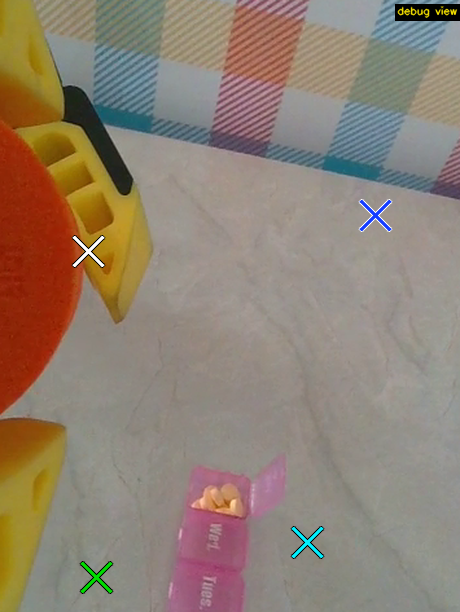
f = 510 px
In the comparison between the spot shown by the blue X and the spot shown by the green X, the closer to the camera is the spot shown by the green X.
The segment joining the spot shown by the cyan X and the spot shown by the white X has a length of 269 millimetres.
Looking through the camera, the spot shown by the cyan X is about 339 millimetres away.
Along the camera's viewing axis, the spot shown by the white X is 149 millimetres out.
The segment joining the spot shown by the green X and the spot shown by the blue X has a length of 494 millimetres.
